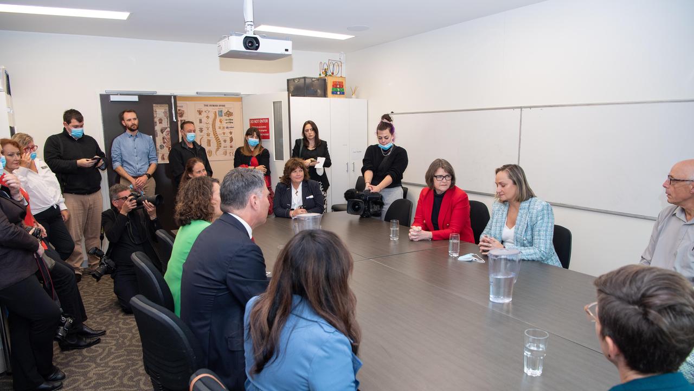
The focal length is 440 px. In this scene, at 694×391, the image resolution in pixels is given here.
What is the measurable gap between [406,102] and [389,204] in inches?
76.9

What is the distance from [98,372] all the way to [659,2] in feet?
16.8

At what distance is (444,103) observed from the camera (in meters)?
5.61

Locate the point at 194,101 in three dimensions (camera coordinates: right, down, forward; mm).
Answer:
(-2362, -1452, 6848)

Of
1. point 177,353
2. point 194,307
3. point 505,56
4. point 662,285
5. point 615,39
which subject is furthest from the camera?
point 505,56

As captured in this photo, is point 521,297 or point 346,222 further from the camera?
point 346,222

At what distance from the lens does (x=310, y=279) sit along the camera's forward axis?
1.27 m

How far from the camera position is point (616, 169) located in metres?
3.93

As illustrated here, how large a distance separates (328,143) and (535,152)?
311 centimetres

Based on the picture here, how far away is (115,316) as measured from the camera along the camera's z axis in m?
4.04

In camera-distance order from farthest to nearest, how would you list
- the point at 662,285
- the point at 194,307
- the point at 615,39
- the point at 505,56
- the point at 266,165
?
the point at 266,165 > the point at 505,56 > the point at 615,39 > the point at 194,307 > the point at 662,285

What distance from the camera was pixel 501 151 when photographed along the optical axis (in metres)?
4.91

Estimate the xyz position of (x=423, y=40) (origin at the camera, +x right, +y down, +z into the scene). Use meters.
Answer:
(1.01, -2.06, 5.86)

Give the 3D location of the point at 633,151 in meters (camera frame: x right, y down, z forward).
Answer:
(2.47, -0.38, 3.80)

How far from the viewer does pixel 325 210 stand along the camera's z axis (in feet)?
18.2

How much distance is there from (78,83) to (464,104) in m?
4.87

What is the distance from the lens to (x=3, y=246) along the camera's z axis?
8.25ft

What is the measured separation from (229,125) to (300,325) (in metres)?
6.39

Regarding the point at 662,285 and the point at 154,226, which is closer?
the point at 662,285

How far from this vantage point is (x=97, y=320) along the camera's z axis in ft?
13.0

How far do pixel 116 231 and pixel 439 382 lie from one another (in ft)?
10.2

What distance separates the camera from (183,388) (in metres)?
1.69
